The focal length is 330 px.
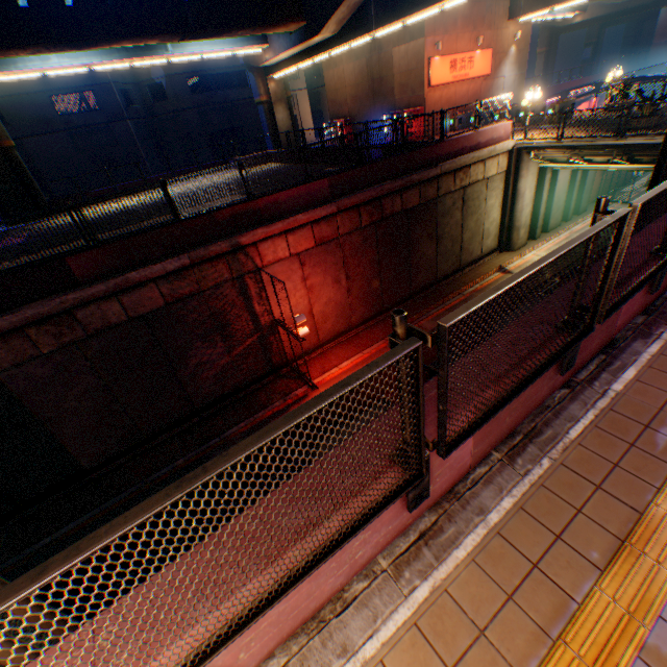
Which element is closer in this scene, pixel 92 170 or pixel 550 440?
pixel 550 440

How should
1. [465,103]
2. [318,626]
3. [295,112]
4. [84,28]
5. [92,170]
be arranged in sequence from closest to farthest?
1. [318,626]
2. [84,28]
3. [465,103]
4. [92,170]
5. [295,112]

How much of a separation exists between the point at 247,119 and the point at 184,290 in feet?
124

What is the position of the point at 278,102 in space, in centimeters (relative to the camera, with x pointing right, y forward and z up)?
(-501, 3055, 2114)

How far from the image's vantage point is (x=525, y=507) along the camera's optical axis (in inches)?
122

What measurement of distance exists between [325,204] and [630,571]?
1287 cm

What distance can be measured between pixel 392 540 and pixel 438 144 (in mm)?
16997

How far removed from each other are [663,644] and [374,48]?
3278cm

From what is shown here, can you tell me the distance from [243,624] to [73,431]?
12.5 m

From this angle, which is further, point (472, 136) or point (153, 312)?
point (472, 136)

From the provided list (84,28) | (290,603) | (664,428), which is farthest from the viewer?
(84,28)

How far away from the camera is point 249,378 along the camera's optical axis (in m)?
14.3

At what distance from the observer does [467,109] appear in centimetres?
2564

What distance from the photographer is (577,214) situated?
24.0 metres

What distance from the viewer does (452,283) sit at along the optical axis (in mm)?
19047

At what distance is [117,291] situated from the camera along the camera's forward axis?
33.1 feet

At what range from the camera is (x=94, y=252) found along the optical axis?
382 inches

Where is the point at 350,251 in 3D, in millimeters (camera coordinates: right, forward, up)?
(762, 14773, 3624)

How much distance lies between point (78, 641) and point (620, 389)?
17.9ft

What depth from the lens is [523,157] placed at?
18.1 meters

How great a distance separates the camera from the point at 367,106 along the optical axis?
92.1 ft

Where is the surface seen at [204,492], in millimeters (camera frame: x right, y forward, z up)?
(-4490, 11633, -5544)

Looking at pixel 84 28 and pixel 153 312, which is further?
pixel 84 28
